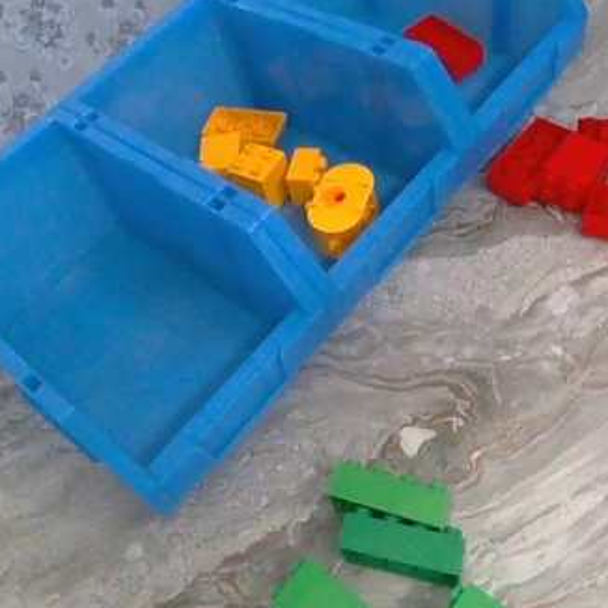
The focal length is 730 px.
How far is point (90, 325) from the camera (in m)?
0.536
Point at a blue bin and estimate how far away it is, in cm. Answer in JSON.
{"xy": [148, 299], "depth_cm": 53.8}
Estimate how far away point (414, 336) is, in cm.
47.7
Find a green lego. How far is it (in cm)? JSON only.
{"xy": [317, 607], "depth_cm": 36.5}
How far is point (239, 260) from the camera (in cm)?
44.9
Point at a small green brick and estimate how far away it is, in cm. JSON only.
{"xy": [381, 491], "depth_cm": 39.2}
